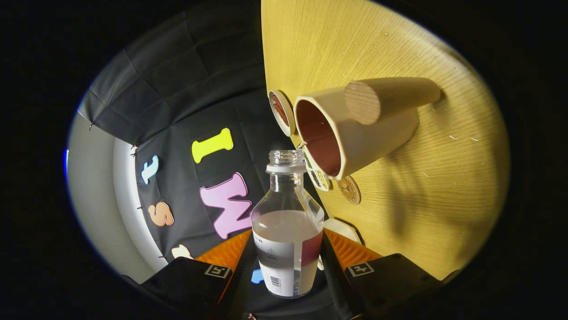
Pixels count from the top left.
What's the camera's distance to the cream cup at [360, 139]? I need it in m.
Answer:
about 0.088 metres
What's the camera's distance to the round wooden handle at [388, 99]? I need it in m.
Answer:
about 0.043 metres
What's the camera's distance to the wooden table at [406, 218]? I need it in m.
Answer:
about 0.168 metres
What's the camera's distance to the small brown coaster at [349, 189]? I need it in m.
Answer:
about 0.345 metres
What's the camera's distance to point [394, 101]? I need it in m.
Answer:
about 0.044 metres
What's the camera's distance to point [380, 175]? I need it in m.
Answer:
about 0.216 metres
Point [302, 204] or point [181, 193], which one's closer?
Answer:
point [302, 204]
